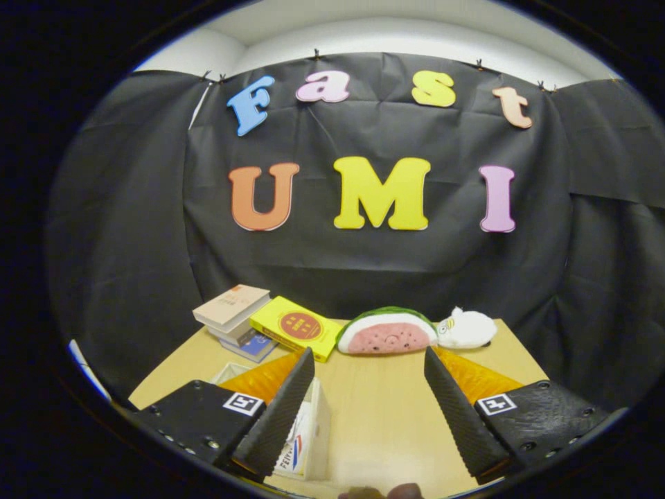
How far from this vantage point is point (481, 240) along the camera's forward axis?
72.0 centimetres

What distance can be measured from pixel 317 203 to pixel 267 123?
53.1 cm

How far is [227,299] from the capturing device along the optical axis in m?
0.718

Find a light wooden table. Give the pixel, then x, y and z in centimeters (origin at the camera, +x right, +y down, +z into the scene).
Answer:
[377, 416], at (7.2, 41.5, 34.4)

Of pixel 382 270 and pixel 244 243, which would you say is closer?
pixel 382 270

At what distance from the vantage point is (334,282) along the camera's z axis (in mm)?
870

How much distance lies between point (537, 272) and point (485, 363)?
59.5 cm

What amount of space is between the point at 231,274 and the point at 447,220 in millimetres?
962

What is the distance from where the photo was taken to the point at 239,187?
91.0 cm

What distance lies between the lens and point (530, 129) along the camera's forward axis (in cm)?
54.5

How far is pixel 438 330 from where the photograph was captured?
0.592 m

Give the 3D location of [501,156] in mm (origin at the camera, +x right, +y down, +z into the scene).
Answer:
(657, -451, 638)

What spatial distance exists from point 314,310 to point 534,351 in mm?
1178

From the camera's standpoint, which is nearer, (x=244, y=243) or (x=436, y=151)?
(x=436, y=151)

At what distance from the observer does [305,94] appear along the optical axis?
768mm

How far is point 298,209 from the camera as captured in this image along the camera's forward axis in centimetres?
87.2

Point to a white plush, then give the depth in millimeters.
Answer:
[467,328], 514 millimeters

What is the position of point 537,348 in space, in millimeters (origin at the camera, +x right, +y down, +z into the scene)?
(1019, 600, 657)

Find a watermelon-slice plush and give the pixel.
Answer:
[385, 333]

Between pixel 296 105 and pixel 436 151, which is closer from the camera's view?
pixel 436 151

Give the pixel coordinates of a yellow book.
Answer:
(295, 327)

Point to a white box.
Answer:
(309, 430)
